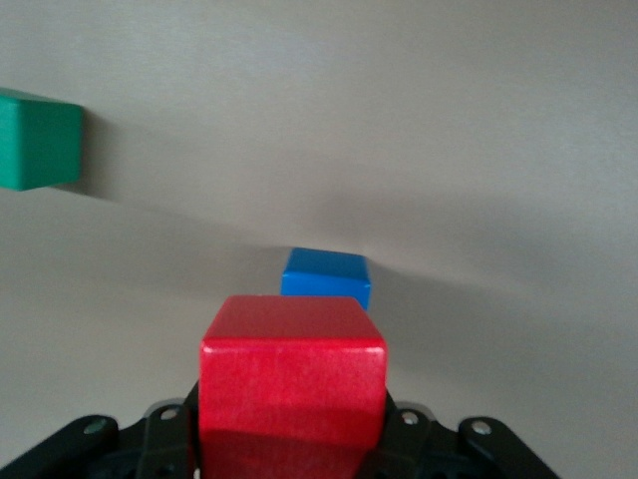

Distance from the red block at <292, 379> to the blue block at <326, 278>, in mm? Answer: 110mm
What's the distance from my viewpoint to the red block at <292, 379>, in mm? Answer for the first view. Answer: 105mm
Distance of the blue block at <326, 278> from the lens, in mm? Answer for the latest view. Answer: 214mm
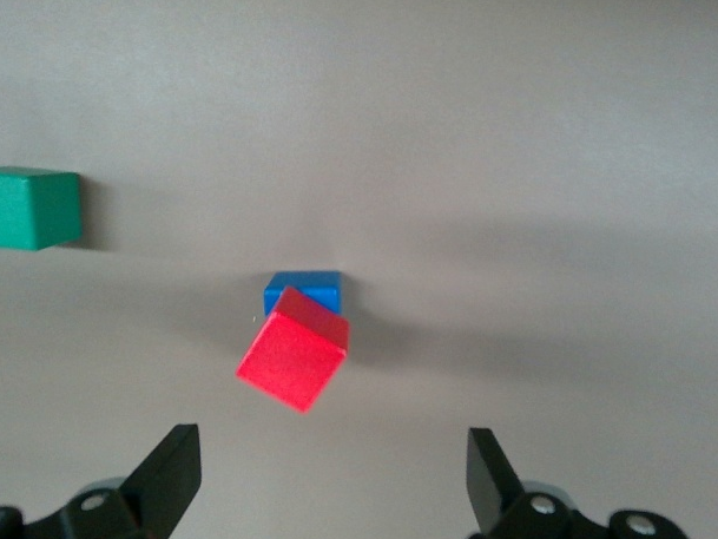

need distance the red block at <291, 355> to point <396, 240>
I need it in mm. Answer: 122mm
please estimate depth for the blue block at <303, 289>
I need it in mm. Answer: 309mm
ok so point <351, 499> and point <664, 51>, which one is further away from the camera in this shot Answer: point <351, 499>
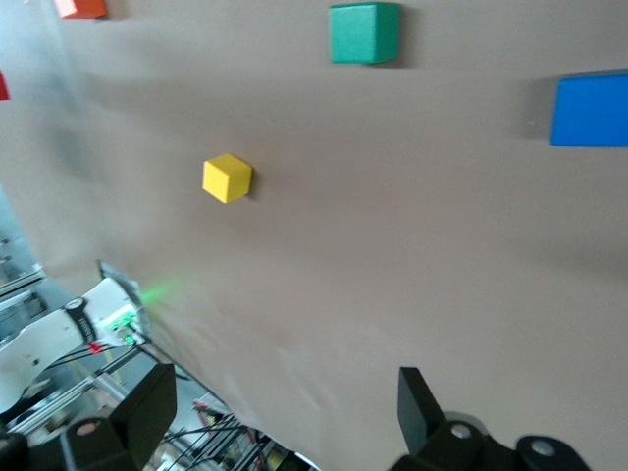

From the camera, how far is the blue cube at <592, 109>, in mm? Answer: 272mm
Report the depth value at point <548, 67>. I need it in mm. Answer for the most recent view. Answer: 314mm
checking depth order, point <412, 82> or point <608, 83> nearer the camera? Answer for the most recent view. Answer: point <608, 83>
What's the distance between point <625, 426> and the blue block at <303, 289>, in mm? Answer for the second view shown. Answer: 294mm
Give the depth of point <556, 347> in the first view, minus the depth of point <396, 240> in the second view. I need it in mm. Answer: -75mm
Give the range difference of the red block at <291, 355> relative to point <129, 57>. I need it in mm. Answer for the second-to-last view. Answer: -44mm
